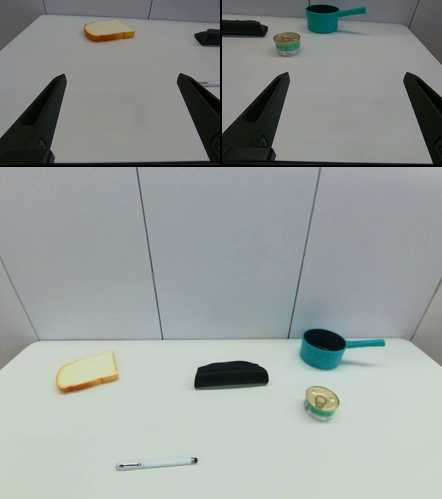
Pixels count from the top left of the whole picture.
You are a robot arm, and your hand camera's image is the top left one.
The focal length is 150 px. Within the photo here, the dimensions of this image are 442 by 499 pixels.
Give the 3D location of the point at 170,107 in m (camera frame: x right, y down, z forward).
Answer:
(0.102, 0.042, 0.246)

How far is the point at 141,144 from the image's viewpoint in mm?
194

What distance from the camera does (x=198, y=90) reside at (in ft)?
0.322

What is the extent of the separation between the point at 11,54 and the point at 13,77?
9.9 cm

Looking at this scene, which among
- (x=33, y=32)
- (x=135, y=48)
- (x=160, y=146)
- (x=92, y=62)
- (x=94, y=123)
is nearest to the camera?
(x=160, y=146)

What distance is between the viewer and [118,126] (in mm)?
214

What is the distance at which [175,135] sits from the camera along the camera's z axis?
0.206m

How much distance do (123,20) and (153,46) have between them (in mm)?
211

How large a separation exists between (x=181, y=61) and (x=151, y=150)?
0.823 ft

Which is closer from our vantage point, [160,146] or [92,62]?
[160,146]

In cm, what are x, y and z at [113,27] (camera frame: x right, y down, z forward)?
(1.2, -16.6, 44.6)

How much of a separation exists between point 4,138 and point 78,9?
589mm

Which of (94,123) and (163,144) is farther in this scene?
(94,123)

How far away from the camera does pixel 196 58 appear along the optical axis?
37.2cm

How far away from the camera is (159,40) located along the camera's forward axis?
17.49 inches

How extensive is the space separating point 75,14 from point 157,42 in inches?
13.53

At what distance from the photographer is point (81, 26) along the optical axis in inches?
19.75

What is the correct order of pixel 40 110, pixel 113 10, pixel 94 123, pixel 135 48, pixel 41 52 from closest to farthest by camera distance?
1. pixel 40 110
2. pixel 94 123
3. pixel 41 52
4. pixel 135 48
5. pixel 113 10

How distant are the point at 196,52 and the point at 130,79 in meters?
0.230

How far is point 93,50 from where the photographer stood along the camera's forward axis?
1.247 feet

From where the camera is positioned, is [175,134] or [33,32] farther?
[33,32]

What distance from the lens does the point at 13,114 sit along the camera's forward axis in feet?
0.737

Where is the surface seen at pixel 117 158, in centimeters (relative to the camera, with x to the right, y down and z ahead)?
(0.9, 9.4, 18.1)
